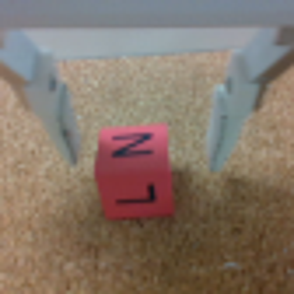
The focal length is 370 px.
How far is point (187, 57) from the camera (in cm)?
30.8
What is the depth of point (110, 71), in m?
0.30
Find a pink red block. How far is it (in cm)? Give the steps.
Position in the image: (134, 169)
Edge pixels: (130, 126), (136, 214)
Span in pixels = √((136 - 130)² + (214 - 126)²) = 88 px
Actual span ≈ 4.3 cm
Distance = focal length · actual span / span in pixels = 370 · 4.3 / 88 = 18.1 cm
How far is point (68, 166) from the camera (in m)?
0.22
